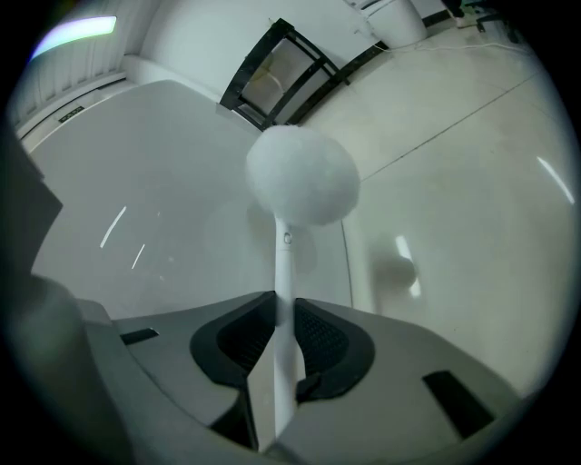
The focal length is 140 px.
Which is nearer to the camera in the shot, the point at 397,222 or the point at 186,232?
the point at 186,232

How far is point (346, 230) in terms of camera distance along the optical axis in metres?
0.32

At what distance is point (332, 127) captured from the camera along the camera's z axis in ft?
2.16

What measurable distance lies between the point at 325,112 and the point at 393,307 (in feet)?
4.37

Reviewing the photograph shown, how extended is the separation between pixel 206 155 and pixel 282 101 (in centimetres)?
139.4

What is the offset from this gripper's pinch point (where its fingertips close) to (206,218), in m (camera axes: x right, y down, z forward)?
(-0.088, -0.065, 0.039)

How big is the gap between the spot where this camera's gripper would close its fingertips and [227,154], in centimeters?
22.6

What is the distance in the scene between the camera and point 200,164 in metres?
0.17

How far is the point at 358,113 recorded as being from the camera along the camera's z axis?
506mm

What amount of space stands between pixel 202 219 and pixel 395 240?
1.001 feet

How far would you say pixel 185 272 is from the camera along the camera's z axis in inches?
4.38

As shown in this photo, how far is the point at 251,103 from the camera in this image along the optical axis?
137.4 cm

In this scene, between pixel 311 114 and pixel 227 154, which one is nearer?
pixel 227 154

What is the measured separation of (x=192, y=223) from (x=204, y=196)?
1.58 inches

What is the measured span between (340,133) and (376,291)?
2.215 feet

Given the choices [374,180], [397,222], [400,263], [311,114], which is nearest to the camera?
[400,263]

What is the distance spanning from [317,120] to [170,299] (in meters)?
1.36

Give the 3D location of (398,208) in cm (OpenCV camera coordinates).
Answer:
(22.2, -4.1, 23.2)

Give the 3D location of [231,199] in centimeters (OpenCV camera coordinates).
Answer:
(-7.7, -4.0, 17.7)

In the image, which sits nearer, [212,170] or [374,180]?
[212,170]

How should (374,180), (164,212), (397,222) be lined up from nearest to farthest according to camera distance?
(164,212) < (397,222) < (374,180)

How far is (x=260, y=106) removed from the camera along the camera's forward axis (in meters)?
1.41

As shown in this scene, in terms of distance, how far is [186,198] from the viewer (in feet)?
0.45

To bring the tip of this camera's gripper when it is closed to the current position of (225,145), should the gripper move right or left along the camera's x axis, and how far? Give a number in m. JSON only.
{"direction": "left", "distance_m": 0.106}

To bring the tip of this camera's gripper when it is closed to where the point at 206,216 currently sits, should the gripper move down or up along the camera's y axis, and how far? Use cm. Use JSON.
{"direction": "up", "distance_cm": 6.7}

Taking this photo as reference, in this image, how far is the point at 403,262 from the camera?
0.609ft

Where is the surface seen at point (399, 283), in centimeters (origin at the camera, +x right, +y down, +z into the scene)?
(18.0, 8.9, 17.6)
